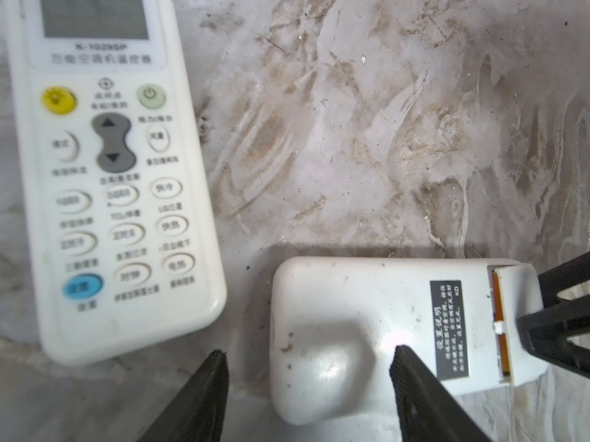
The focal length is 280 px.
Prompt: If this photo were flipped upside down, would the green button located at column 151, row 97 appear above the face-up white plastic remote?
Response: no

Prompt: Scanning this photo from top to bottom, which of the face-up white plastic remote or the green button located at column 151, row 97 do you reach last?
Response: the face-up white plastic remote

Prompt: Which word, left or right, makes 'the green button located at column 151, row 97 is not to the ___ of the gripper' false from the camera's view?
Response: left

